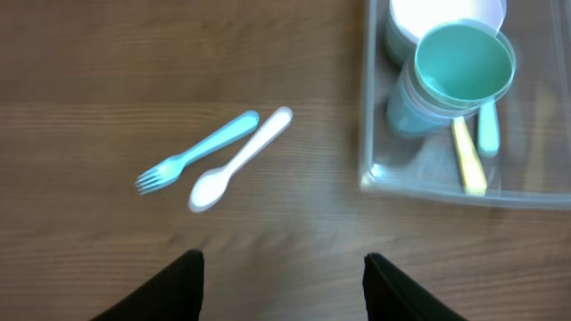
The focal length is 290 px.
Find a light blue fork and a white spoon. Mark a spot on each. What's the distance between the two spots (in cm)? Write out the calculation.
Light blue fork: pixel (163, 174), depth ≈ 34.2 cm
White spoon: pixel (209, 188), depth ≈ 33.7 cm
Difference across the image ≈ 5.8 cm
Depth difference = 34.2 − 33.7 = 0.5 cm
Straight-line distance = √(difference across the image² + depth difference²) = √(5.8² + 0.5²) = 5.8 cm
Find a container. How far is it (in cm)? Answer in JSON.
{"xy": [407, 166], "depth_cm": 33.8}
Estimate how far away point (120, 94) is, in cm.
37.6
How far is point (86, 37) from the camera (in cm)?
39.9
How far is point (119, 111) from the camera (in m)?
0.370
